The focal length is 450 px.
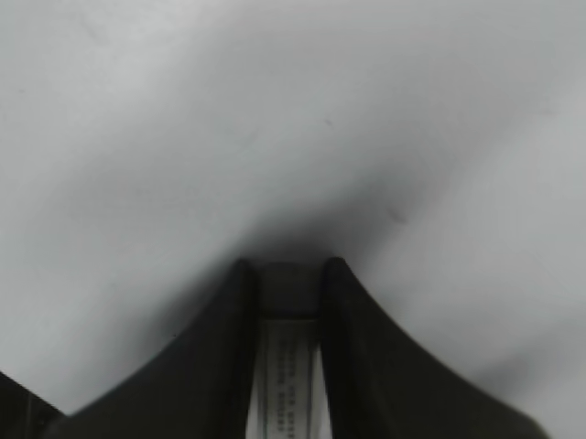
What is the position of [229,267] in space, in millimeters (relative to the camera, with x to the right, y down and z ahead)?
(-17, 16, 112)

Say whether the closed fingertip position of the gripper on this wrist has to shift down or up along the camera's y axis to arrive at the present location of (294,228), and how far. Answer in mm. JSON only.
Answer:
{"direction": "up", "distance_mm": 19}

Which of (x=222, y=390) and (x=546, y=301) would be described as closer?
(x=222, y=390)

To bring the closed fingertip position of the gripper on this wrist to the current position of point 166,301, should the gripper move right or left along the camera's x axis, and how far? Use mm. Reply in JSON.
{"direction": "left", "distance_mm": 32}

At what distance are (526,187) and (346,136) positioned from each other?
45 millimetres

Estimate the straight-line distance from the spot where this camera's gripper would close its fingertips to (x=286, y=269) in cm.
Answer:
1.4

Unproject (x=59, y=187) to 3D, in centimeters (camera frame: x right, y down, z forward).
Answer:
(-5.4, -0.4, 10.4)

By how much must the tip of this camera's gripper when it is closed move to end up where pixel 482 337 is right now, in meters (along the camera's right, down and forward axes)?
(0.052, 0.011, 0.002)

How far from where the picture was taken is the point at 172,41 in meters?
0.093

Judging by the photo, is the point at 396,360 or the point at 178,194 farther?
the point at 178,194

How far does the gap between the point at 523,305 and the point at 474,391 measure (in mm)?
64

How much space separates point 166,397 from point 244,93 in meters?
0.061

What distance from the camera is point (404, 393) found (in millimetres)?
64

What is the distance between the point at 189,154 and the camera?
0.102 meters

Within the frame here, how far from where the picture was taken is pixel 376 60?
9.5 cm

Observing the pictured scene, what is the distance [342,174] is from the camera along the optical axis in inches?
4.10

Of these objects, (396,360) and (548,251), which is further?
(548,251)

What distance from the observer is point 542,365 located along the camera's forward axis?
5.01 inches

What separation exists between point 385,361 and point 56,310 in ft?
0.288

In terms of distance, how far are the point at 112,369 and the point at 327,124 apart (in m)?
0.089

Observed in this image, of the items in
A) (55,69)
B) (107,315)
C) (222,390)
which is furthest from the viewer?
(107,315)

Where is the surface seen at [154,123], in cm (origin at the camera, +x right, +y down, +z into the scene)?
(-3.1, -1.7, 9.9)

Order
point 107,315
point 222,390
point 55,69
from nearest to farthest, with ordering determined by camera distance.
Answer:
point 222,390 → point 55,69 → point 107,315

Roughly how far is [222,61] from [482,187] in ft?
0.217

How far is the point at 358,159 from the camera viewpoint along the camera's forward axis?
0.338 feet

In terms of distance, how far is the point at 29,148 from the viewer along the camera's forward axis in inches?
3.96

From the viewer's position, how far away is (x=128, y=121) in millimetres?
99
